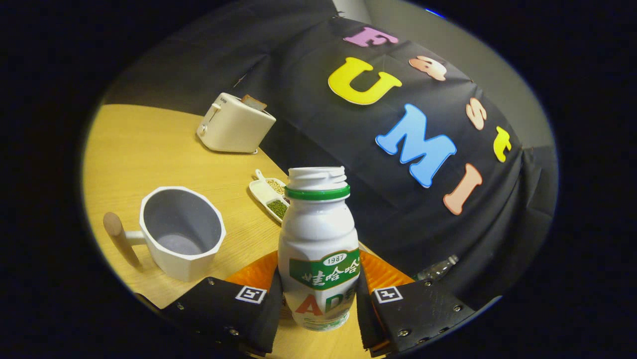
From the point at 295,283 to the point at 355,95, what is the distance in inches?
32.49

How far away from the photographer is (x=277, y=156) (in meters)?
0.799

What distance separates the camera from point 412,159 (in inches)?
25.11

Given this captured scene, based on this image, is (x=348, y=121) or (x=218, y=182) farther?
(x=348, y=121)

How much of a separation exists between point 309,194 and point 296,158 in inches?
28.21

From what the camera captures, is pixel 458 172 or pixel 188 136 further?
pixel 458 172

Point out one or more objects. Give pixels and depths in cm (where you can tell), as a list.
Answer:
- white bottle (318, 249): 8.2 cm
- white faceted cup (181, 232)
- cream toaster (234, 124): 43.4 cm
- small white divided dish (270, 197): 38.8 cm
- orange coaster (257, 272): 9.2 cm
- round wooden table (149, 150)

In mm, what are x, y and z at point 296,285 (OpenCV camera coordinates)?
(-17, 75, 86)

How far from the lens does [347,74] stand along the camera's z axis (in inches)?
25.68

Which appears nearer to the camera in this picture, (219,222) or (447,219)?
(219,222)

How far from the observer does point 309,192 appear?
8.6cm

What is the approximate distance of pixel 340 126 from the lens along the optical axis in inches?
27.55

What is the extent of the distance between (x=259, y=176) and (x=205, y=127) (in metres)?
0.299

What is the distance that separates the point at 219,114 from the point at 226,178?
0.860 feet

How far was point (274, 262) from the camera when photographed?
0.112m

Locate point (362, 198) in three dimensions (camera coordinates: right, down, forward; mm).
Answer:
(177, 63, 719)

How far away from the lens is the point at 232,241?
0.218 m

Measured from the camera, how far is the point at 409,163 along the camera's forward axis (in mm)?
644
